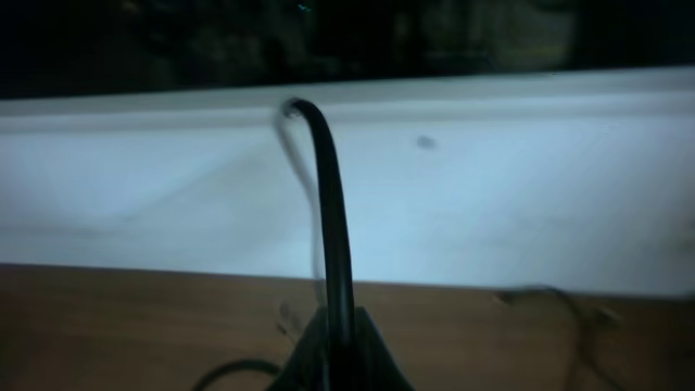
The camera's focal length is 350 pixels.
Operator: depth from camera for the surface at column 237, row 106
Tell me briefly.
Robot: About 47.3 cm from the camera.
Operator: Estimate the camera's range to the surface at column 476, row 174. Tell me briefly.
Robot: Maybe 47.7 cm.
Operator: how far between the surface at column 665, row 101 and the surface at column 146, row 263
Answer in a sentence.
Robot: My estimate is 90.9 cm.
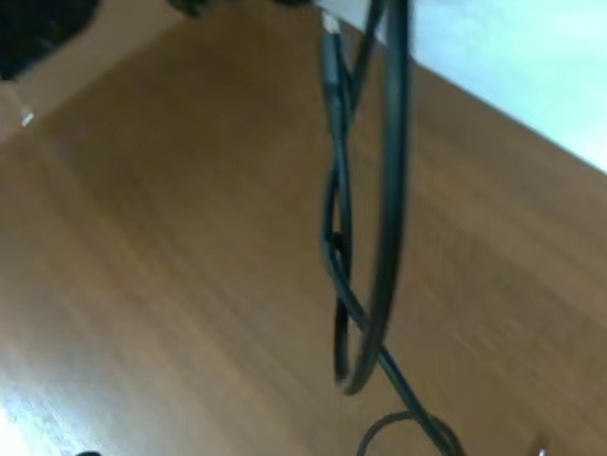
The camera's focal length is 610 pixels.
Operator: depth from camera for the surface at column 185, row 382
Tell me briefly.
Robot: About 64.0 cm from the camera.
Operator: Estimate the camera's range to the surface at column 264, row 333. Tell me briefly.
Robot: Maybe 64.5 cm.
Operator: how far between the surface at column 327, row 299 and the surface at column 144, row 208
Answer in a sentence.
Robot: My estimate is 28.9 cm.
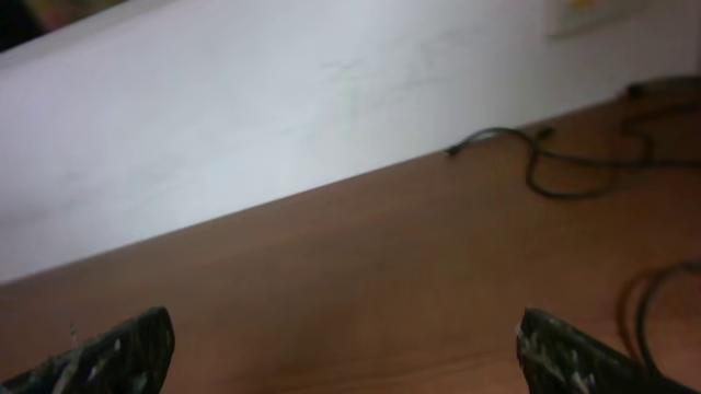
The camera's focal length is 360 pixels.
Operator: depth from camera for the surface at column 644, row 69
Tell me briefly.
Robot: About 59.5 cm from the camera.
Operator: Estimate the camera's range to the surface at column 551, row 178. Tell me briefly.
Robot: Maybe 48.8 cm.
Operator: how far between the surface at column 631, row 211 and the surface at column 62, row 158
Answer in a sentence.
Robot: My estimate is 88.4 cm.
